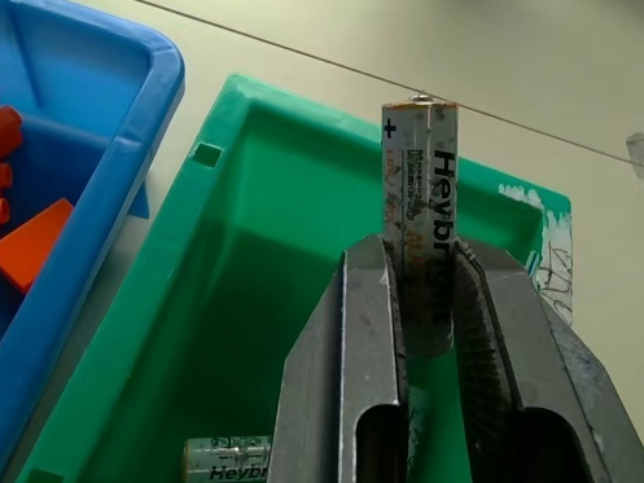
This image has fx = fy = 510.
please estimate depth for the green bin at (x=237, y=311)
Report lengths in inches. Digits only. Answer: 8
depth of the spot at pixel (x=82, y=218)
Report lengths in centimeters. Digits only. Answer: 14
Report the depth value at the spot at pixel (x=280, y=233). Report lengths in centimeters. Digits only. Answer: 22
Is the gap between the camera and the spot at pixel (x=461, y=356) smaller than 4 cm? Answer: no
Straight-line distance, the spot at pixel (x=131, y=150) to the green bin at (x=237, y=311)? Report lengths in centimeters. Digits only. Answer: 8
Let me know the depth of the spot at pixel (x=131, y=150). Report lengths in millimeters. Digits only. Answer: 155
